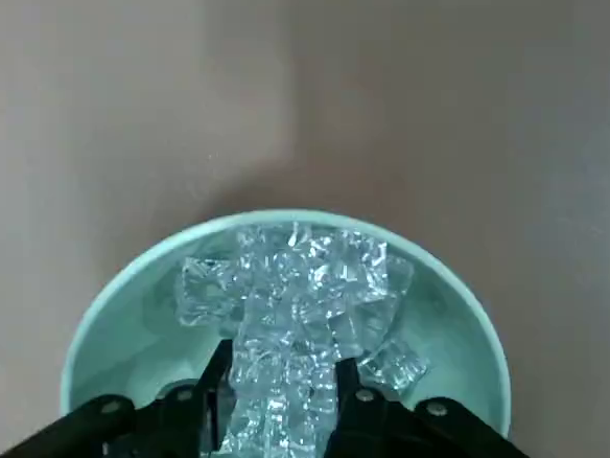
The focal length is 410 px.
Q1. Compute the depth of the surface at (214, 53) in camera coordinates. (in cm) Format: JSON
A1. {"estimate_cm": 14.5}

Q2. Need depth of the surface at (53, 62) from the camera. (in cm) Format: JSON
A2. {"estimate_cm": 14.5}

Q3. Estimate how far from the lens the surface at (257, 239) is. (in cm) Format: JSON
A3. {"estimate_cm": 14.2}

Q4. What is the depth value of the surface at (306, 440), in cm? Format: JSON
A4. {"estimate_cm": 15.9}

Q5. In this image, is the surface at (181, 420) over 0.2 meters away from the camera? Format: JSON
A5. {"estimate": false}

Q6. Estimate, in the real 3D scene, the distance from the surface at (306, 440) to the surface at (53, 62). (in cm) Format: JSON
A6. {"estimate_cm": 17.0}

